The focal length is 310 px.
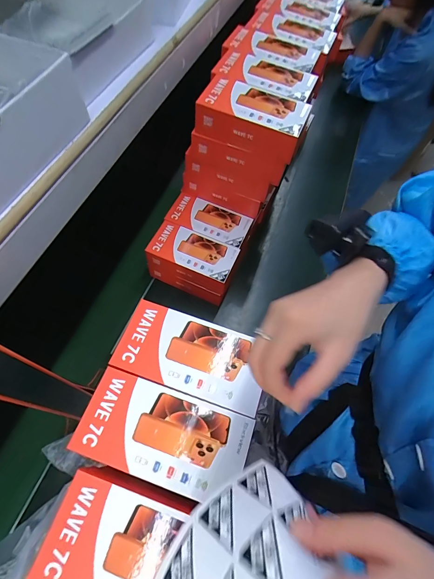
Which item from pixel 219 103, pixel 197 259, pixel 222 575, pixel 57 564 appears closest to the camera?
pixel 222 575

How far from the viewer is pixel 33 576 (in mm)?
274

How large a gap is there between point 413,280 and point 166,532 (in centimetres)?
34.1

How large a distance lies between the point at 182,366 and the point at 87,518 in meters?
0.168

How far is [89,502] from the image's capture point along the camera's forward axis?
30.1 centimetres

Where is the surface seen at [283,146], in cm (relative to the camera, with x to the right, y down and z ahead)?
(11.2, -23.9, 51.6)

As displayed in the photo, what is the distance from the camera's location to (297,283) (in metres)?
0.770

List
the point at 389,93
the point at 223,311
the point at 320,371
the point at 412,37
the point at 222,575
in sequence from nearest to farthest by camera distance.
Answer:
1. the point at 222,575
2. the point at 320,371
3. the point at 223,311
4. the point at 412,37
5. the point at 389,93

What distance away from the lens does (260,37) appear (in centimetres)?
68.6

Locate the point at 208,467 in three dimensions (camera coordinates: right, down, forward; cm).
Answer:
(-0.9, 18.5, 32.0)

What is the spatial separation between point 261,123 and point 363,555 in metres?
0.550

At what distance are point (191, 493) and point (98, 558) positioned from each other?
0.096 metres

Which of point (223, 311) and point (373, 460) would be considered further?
point (223, 311)

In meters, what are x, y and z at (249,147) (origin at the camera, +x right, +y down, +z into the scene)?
(0.058, -0.253, 0.550)

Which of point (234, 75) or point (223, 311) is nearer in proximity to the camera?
point (234, 75)

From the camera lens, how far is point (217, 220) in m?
0.698

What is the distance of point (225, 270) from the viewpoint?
2.083ft

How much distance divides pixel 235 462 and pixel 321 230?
25.0 cm

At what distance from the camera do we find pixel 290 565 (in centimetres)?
17.2

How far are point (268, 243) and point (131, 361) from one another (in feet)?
1.785

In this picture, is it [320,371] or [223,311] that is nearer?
[320,371]

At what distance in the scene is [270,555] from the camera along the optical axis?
0.578 ft

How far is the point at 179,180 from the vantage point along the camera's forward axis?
0.680m
